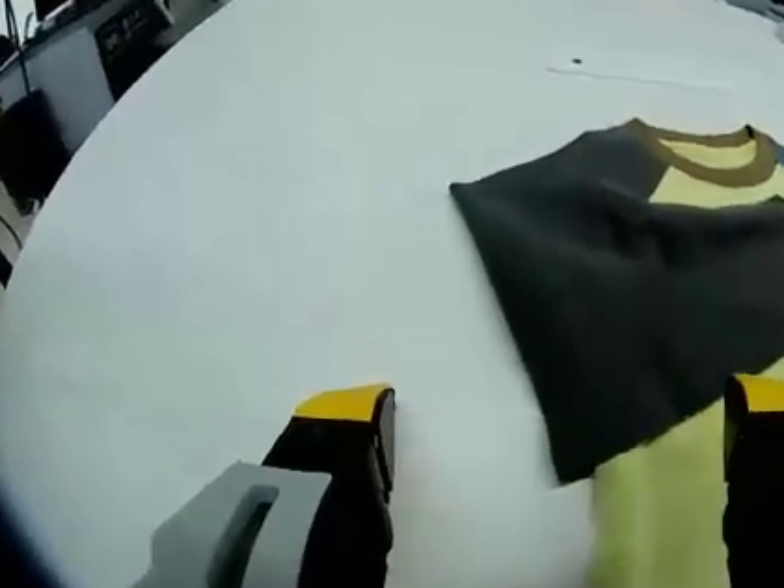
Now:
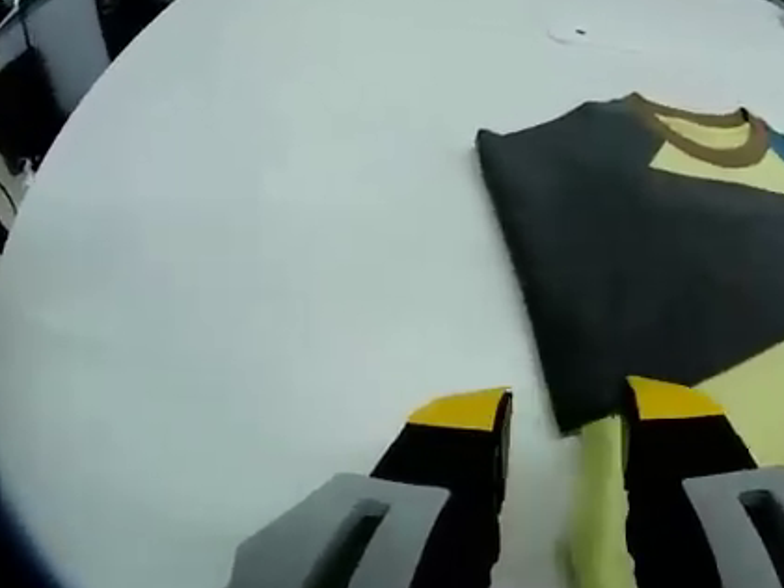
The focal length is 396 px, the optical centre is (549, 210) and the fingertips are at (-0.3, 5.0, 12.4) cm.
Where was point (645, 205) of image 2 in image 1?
[651, 233]
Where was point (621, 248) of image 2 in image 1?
[626, 279]
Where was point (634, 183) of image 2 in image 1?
[636, 211]
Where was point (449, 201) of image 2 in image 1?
[439, 246]
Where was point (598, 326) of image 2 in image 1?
[598, 360]
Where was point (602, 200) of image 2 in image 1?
[605, 231]
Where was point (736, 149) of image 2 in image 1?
[744, 168]
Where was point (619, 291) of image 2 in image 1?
[624, 324]
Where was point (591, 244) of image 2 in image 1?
[593, 278]
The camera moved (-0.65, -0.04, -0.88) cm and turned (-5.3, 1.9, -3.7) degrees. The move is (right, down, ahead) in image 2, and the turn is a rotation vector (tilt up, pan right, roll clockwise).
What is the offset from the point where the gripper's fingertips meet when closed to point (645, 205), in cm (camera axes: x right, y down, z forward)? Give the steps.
Same point in image 1: (651, 233)
Lens distortion: small
With the camera's turn undone = (651, 233) rotated by (5.3, -1.9, 3.7) degrees = (636, 202)
Shift in x = 636 − 645 = -9 px, too small to triangulate
Depth ≈ 20.8 cm
Right of the camera ≈ 5.2 cm
Down from the camera ≈ -0.3 cm
From the fingertips = (right, down, depth) − fingertips = (5.2, -0.3, 20.8) − (-0.3, 5.0, 12.4) = (5.5, -5.3, 8.4) cm
Between the fingers? no
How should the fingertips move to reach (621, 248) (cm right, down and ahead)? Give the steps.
Same point in image 1: (626, 279)
Lens distortion: too large to triangulate
Depth ≈ 18.6 cm
Right of the camera = (x − centre x) × depth ÷ focal length = (621 − 549) × 18.6 ÷ 396 = 3.4 cm
Down from the camera = (y − centre y) × depth ÷ focal length = (248 − 210) × 18.6 ÷ 396 = 1.8 cm
From the fingertips = (right, down, depth) − fingertips = (3.4, 1.8, 18.6) − (-0.3, 5.0, 12.4) = (3.7, -3.2, 6.2) cm
Between the fingers? no
